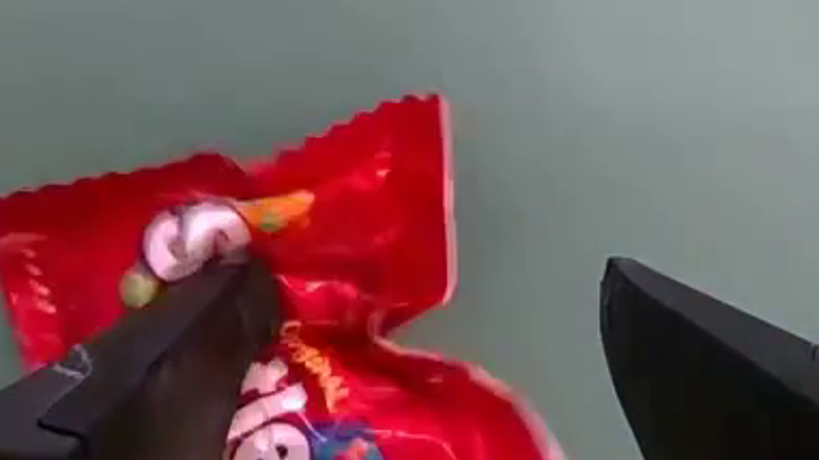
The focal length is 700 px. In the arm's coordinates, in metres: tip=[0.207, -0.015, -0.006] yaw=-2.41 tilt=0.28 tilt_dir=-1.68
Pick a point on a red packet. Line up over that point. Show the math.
Red packet: pixel (312, 334)
Going straight down, the gripper lands at: (438, 298)
Offset right in the image ≈ -0.020 m
Offset up in the image ≈ -0.004 m
Image right, in the arm's axes = (cos(yaw), sin(yaw)) = (cos(-2.41), sin(-2.41)) = (-0.744, -0.668)
Image up, in the arm's axes = (-sin(yaw), cos(yaw)) = (0.668, -0.744)
Move = offset right × image right + offset up × image up = -0.020 × (-0.744, -0.668) + (-0.004) × (0.668, -0.744) = (0.012, 0.016) m
New position = tip + move = (0.207, -0.015) + (0.012, 0.016) = (0.219, 0.001) m
Distance to move = √(0.012² + 0.016²) = 0.02000 m
Lined up before moving (within 0.02 m)? 0.02000 ≥ 0.02, so no
